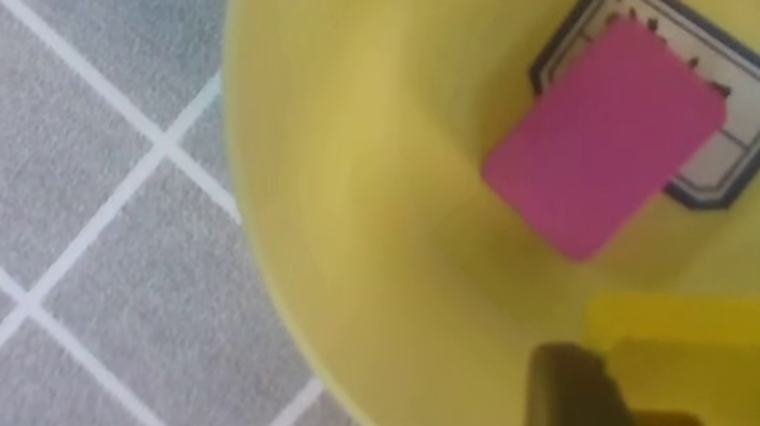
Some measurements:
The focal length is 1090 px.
Let's figure out how wide the pink block near (604, 140) is. [mm] Just the number.
Answer: 22
Estimate how far the yellow bowl near (350, 98) lies from the pink block near (604, 140) in the physical scene. [mm] Just the number.
Answer: 39
Quick question, how long is the pink block near (604, 140)? [mm] Just the number.
Answer: 33
